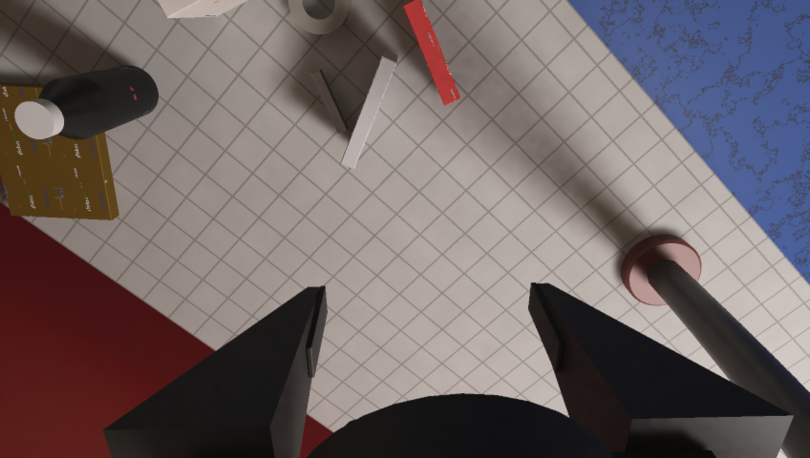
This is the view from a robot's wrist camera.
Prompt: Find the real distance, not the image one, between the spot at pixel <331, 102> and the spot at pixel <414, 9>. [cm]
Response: 13.4

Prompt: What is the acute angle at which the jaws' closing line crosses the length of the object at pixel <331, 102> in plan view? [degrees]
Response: 68

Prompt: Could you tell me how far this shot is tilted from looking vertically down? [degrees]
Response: 23

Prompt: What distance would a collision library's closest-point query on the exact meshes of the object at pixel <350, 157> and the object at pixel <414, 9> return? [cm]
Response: 2.4

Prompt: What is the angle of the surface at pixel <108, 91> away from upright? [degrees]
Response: 0

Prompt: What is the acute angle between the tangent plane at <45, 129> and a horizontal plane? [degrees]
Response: 0

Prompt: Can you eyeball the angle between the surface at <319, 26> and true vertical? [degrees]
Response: 90

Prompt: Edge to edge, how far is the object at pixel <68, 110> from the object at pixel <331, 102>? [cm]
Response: 16.8

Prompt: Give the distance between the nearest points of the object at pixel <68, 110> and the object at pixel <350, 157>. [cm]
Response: 21.0

